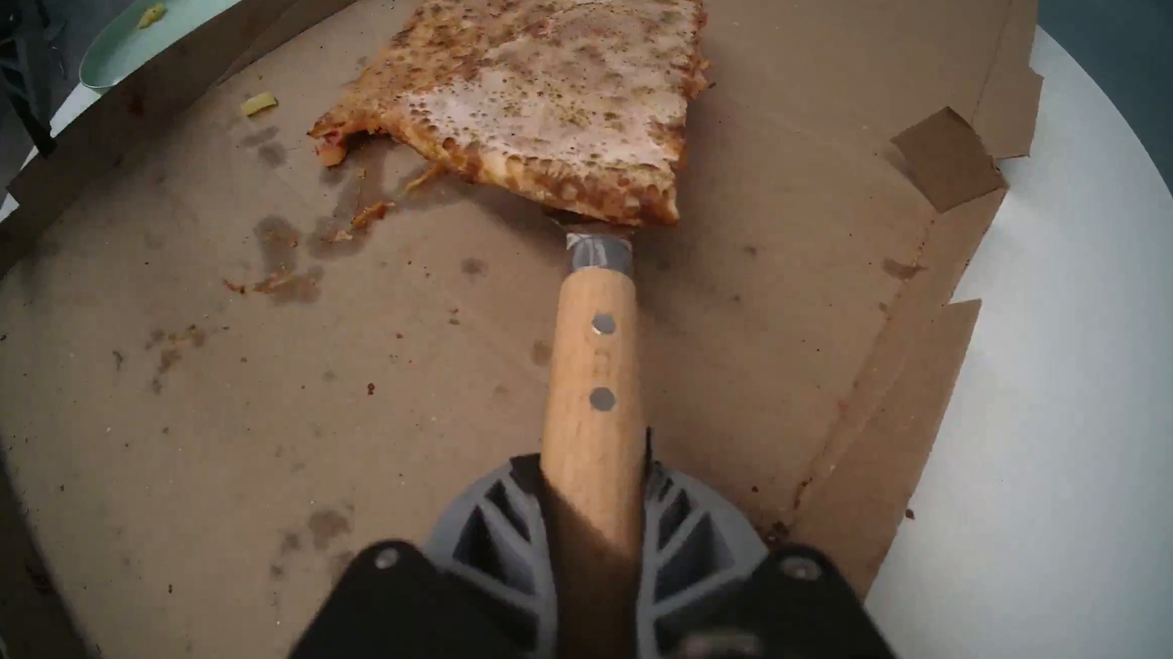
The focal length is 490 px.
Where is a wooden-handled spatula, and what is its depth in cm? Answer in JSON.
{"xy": [595, 369], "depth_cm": 10.7}
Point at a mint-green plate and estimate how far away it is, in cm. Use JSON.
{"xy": [182, 7], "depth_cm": 34.5}
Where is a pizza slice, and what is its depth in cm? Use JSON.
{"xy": [566, 111], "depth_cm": 17.8}
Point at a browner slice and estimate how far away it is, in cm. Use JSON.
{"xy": [454, 26], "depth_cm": 28.7}
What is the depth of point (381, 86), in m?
0.261
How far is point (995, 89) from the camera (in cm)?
29.0
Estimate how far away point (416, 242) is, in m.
0.223
